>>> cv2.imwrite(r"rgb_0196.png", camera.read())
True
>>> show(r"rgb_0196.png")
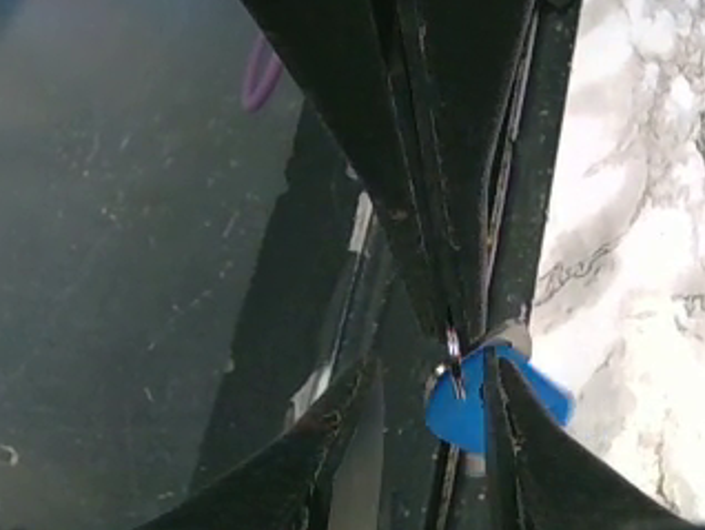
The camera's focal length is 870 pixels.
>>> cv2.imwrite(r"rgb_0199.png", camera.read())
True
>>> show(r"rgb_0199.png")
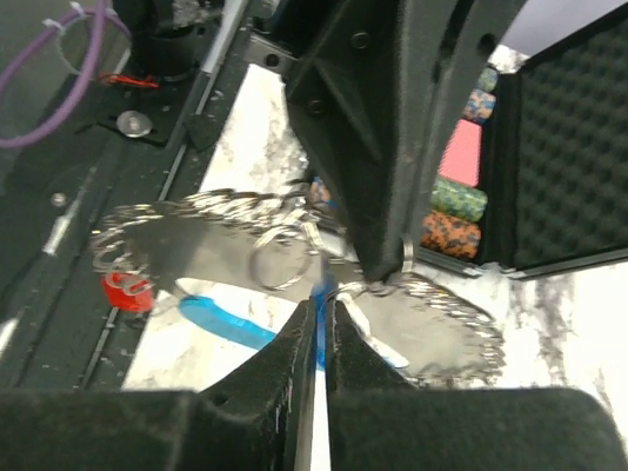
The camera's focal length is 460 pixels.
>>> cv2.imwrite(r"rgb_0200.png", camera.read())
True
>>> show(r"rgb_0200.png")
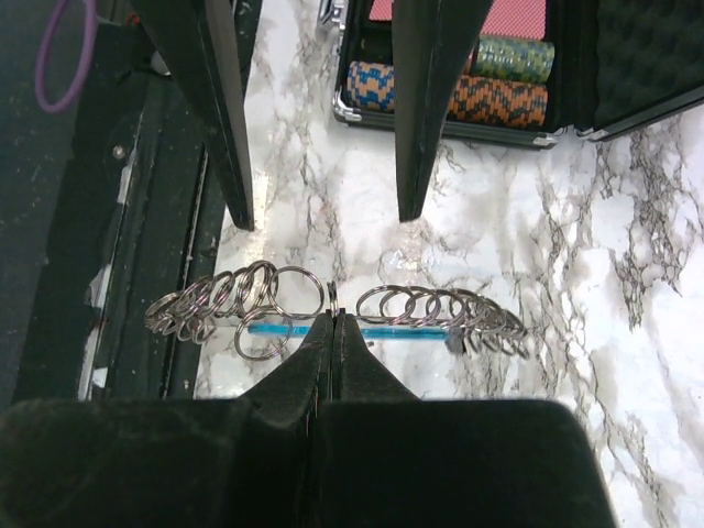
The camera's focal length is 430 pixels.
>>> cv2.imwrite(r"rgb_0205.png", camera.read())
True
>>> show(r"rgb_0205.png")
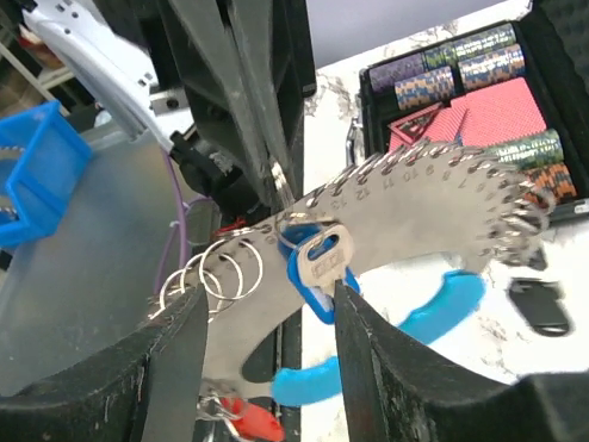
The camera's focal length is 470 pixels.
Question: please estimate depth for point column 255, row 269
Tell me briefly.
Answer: The depth is 173mm.

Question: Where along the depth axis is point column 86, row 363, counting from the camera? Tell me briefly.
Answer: Close to 87mm.

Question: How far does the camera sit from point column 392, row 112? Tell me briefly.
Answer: Estimated at 588mm.

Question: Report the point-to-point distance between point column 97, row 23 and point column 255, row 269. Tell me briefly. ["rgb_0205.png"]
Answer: Roughly 419mm.

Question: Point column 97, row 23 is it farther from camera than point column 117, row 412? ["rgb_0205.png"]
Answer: Yes.

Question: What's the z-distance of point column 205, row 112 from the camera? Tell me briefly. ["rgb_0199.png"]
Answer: Somewhere near 496mm.

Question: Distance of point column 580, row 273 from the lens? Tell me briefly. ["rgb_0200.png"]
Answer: About 389mm.

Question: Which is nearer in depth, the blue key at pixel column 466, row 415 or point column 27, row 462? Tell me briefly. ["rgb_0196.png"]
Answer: The blue key at pixel column 466, row 415 sits closer.

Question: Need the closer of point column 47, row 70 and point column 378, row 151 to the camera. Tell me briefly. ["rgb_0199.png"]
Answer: point column 378, row 151

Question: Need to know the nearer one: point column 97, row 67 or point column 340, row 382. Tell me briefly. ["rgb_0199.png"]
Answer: Point column 340, row 382 is nearer.

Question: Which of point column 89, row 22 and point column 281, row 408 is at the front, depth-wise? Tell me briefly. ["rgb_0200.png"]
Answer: I'd say point column 281, row 408.

